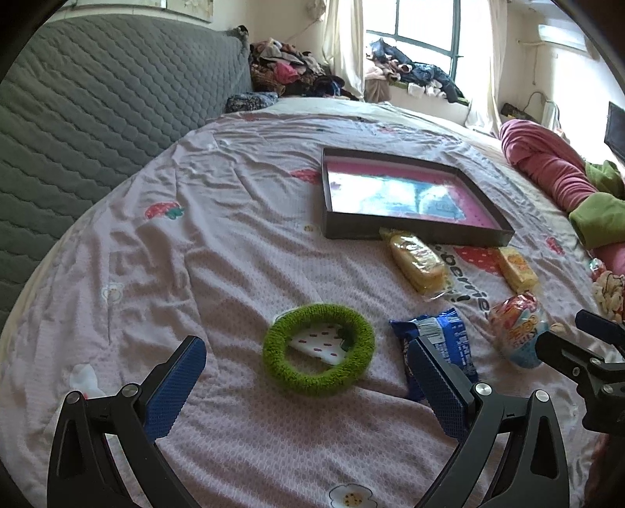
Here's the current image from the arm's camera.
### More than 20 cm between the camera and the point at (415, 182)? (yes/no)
Yes.

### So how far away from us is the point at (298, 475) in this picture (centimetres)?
10.8 cm.

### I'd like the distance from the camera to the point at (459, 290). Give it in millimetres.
225 mm.

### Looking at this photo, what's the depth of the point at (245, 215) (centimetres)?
30.3 cm.

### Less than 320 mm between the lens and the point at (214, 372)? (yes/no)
Yes.

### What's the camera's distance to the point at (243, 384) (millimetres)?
154 mm.

